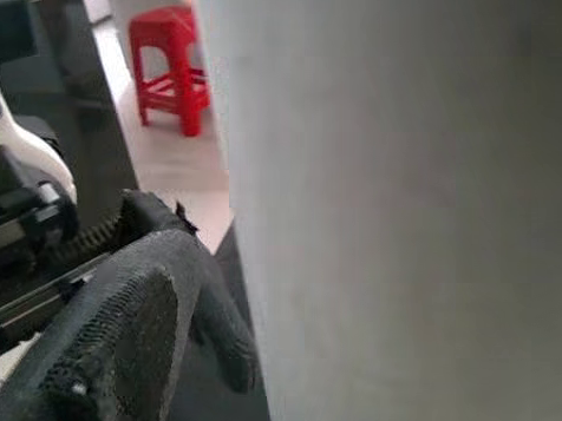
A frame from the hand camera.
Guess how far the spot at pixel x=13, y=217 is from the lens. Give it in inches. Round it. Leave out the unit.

6

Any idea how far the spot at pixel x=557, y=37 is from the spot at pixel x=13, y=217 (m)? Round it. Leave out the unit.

0.17

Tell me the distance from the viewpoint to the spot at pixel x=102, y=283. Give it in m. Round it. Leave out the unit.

0.08

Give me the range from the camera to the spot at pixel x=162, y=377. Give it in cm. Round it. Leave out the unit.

8

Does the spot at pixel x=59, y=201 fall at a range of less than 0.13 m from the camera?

No.

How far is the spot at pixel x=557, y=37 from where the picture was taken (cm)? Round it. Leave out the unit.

4

